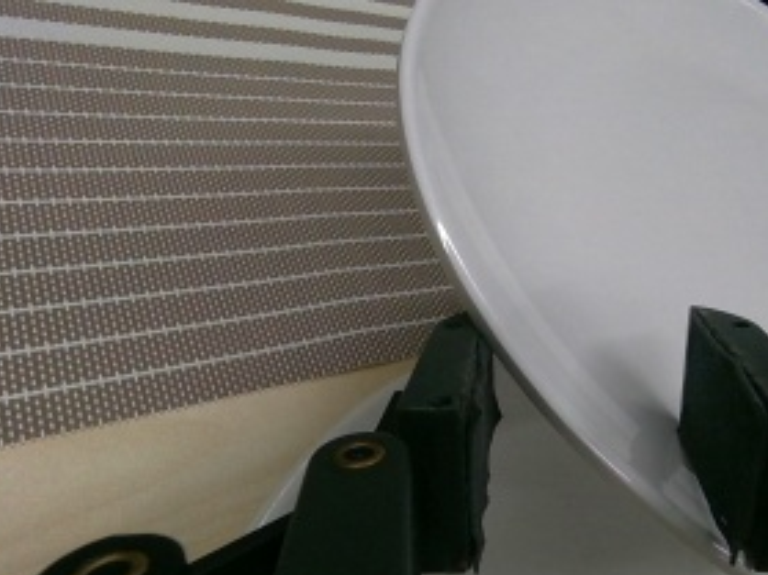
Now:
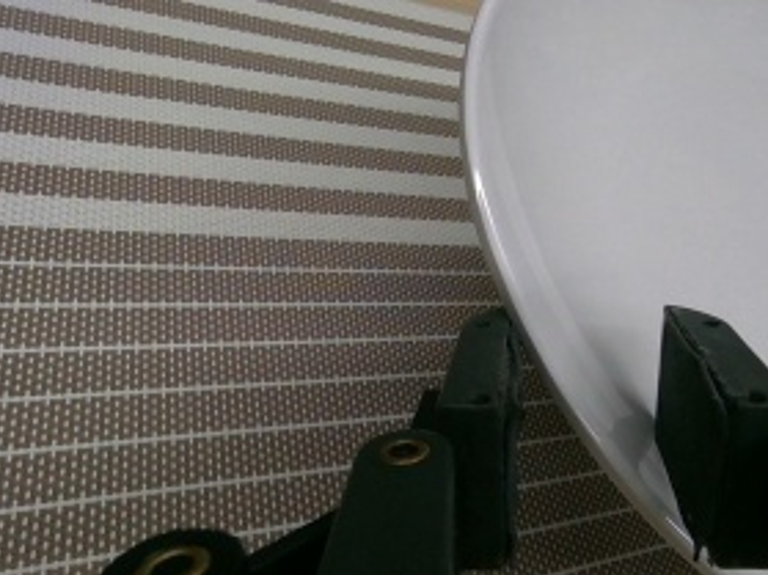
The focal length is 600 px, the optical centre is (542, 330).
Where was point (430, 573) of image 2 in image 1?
on the gripper
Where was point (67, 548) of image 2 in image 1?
out of view
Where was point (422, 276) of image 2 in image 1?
[157, 73]
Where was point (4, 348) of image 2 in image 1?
out of view
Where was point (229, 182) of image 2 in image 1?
out of view
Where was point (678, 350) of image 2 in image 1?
on the gripper
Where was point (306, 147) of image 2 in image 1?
out of view
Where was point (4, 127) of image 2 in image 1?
out of view
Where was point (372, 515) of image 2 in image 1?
on the gripper
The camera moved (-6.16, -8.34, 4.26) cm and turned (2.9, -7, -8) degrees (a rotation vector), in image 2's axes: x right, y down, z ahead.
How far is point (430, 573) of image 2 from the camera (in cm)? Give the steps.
Same point in image 1: it moves with the camera, so can't triangulate
Depth ≈ 5.2 cm
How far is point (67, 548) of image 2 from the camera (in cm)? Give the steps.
Same point in image 1: out of view, so can't triangulate
Depth ≈ 12.4 cm
